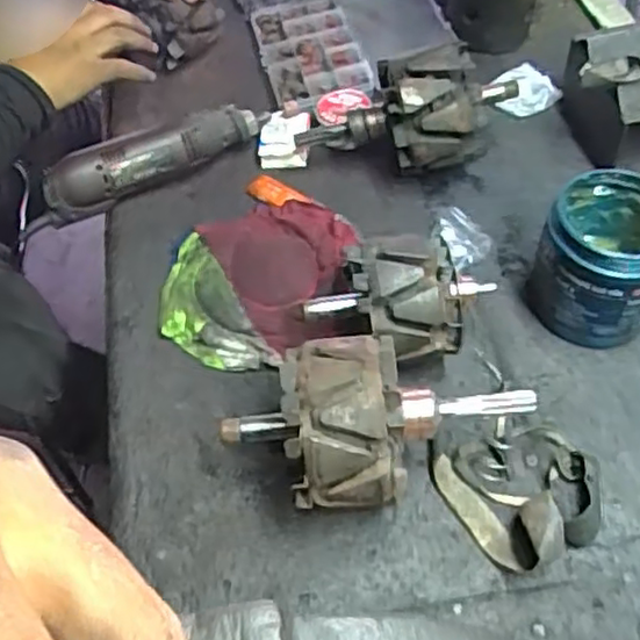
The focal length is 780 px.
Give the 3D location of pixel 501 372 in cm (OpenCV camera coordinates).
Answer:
(13.7, 3.9, 58.9)

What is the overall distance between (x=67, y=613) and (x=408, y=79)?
1.797ft

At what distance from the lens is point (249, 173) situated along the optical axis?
722 millimetres

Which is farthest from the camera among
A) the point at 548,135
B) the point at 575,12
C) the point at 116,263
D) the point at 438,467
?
the point at 575,12

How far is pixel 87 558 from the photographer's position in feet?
0.536

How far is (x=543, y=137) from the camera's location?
2.406 feet

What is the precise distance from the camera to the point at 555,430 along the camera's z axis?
1.793 ft

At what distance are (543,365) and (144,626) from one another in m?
0.474

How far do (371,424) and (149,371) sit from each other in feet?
0.708

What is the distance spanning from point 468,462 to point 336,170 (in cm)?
31.8

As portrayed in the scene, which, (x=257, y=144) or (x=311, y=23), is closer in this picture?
(x=257, y=144)

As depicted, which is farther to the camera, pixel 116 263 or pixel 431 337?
pixel 116 263

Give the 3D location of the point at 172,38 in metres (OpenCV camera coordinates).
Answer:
(-0.150, -0.285, 0.770)

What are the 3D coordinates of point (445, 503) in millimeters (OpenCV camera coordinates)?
(83, 121, 525)

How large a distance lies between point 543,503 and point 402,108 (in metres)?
0.337

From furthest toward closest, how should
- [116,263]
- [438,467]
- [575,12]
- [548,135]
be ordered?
[575,12], [548,135], [116,263], [438,467]

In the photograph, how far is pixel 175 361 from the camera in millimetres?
601

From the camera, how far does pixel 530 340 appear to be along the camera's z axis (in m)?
0.608

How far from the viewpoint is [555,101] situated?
0.751 meters

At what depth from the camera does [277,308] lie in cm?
61.0

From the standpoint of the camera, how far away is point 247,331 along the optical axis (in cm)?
60.2

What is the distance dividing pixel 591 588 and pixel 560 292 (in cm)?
19.9

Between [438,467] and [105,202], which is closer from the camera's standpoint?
[438,467]
